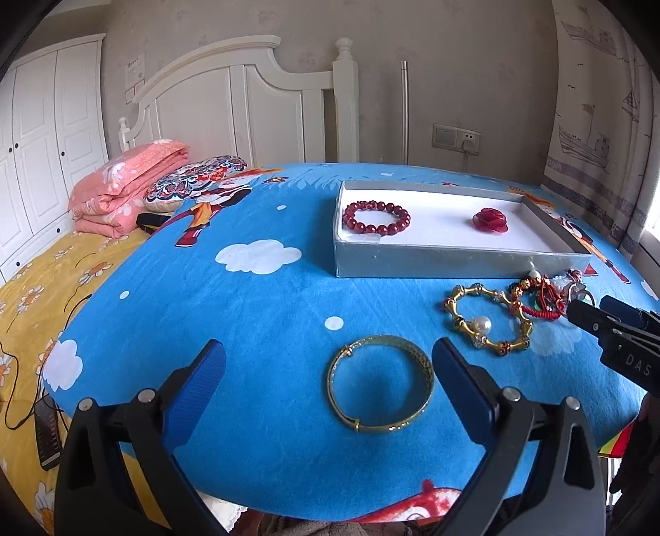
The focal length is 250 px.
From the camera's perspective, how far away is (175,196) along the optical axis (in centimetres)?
60.4

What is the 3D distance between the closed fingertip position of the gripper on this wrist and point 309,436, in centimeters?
5.3

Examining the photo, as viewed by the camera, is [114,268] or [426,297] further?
[114,268]

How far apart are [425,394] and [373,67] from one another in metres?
0.95

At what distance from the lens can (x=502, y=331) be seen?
149 millimetres

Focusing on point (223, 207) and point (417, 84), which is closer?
point (223, 207)

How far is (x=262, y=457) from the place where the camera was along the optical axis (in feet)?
0.32

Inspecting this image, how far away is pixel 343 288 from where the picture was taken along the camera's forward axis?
0.647 ft

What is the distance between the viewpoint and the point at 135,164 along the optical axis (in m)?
0.75

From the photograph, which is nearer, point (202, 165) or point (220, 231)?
point (220, 231)

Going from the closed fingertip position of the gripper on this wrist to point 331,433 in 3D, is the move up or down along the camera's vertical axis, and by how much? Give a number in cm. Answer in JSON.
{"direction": "down", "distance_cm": 4.6}

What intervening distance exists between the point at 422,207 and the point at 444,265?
0.14m

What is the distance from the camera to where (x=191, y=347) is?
15.2 centimetres

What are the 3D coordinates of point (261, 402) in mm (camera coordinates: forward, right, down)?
(123, -37, 72)

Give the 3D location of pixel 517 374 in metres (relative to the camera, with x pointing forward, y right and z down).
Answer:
(0.119, 0.119, 0.065)

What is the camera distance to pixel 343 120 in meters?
0.75

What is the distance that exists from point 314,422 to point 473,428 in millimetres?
79

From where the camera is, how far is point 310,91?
0.73m

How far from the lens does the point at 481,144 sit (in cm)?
68.9

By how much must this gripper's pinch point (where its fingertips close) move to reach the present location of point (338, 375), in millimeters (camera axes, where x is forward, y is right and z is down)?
(5, 6, 24)

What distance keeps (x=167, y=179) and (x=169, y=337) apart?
710 mm

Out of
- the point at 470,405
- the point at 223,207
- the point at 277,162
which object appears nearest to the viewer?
the point at 470,405

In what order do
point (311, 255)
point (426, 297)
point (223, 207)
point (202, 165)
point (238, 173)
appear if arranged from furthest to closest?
1. point (202, 165)
2. point (238, 173)
3. point (223, 207)
4. point (311, 255)
5. point (426, 297)

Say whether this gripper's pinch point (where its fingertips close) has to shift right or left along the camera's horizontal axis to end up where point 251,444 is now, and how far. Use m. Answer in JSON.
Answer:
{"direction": "left", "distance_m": 0.039}

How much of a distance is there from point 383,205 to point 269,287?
0.593ft

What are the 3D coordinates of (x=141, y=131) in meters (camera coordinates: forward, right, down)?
(1.036, -1.122, -0.835)

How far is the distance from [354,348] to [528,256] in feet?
0.58
